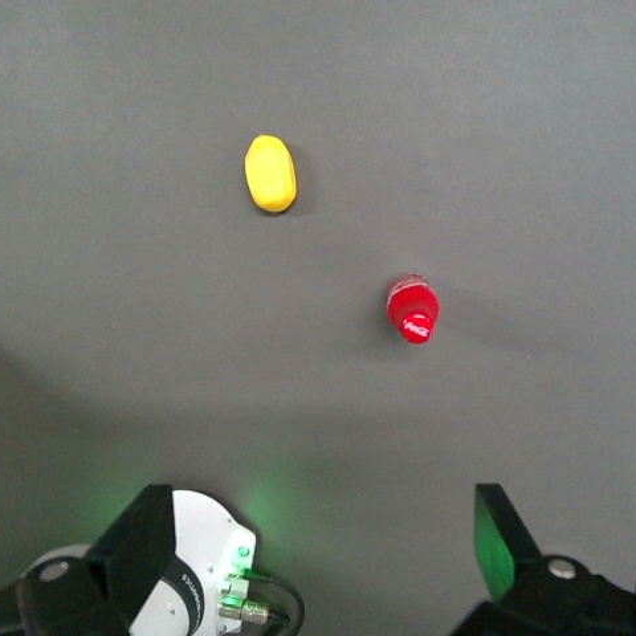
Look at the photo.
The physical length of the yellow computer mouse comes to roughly 0.083 metres.
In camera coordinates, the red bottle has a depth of 0.449 metres.
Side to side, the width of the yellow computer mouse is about 0.051 metres.
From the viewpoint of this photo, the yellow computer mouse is 0.545 metres away.
